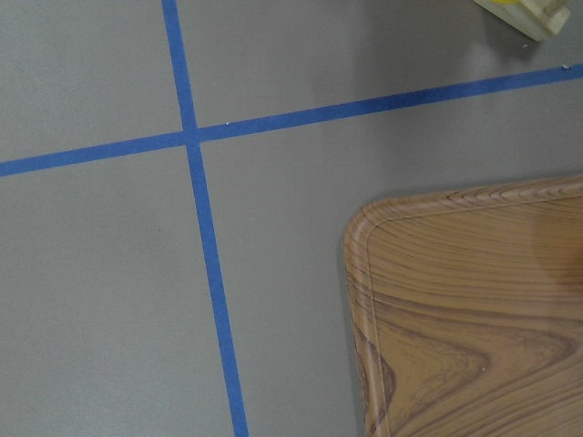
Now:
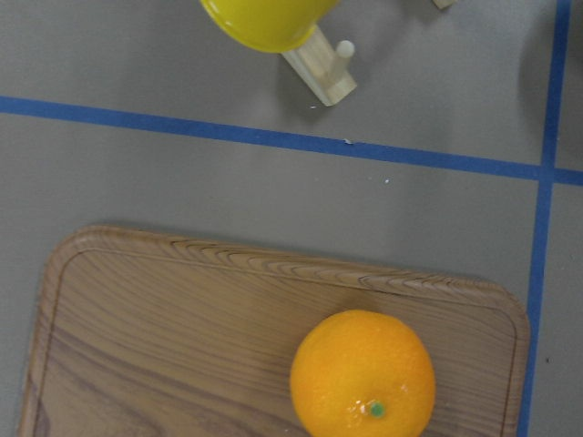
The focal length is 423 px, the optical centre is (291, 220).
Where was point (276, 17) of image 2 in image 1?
out of view
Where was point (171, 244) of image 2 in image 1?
[448, 198]
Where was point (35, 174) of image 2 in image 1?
[309, 175]
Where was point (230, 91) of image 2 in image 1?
[450, 54]
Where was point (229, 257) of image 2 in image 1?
[501, 195]
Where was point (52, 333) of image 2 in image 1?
[374, 298]
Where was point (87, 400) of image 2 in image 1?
[418, 346]
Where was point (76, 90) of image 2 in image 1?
[321, 95]
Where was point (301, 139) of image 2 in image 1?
[523, 77]
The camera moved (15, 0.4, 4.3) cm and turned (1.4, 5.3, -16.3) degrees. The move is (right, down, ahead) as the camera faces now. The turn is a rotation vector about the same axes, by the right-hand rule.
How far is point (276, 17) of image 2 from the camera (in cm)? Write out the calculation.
Same point in image 1: out of view, so can't triangulate
Depth ≈ 19.5 cm
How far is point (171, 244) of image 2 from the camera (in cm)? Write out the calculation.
Same point in image 1: (448, 198)
Lens distortion: small
Without the rotation = (448, 198) rotated by (-1.4, -5.3, 16.3) degrees = (404, 247)
Disparity in x = 404 - 171 = 233 px
Pixels from centre = 404 - 291 = 113 px
Depth = (focal length × move right - pixels from centre × move ahead) / disparity = (423 × 15 - 113 × 4.3) / 233 = (6345 - 485.9) / 233 = 5859.1 / 233 = 25.1 cm
